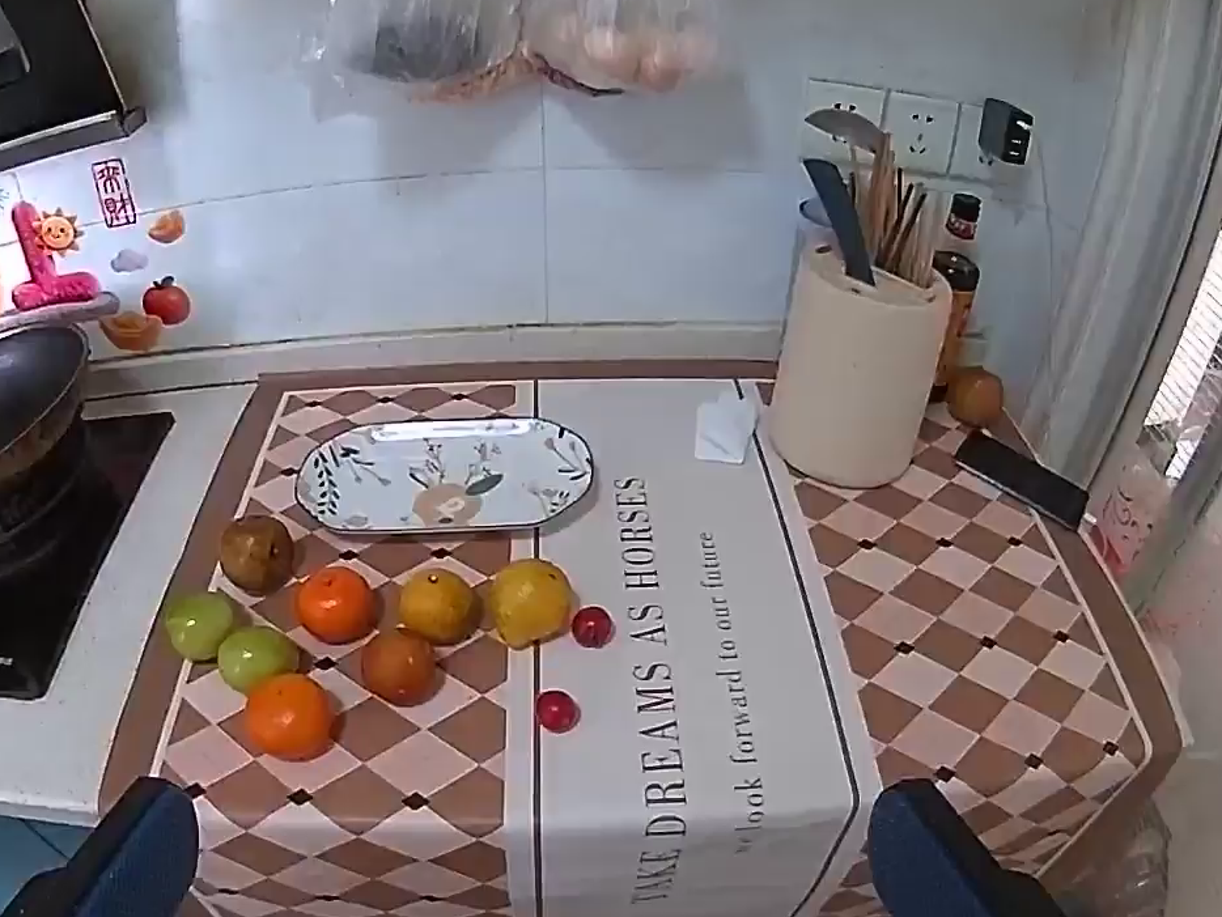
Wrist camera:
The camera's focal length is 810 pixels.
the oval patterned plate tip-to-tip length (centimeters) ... 27.6
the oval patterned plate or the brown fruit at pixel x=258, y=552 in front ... brown fruit
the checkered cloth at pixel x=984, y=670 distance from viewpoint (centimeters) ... 58.7
